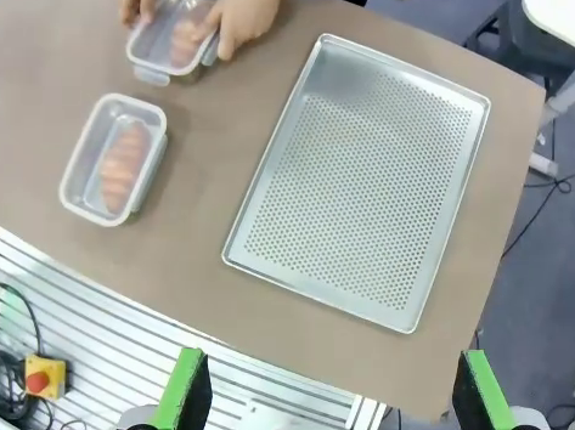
Measured across, the perforated silver tray at <347, 216> comes to 30.8cm.
The bread at <122, 162> appears at a camera distance of 62.1cm.
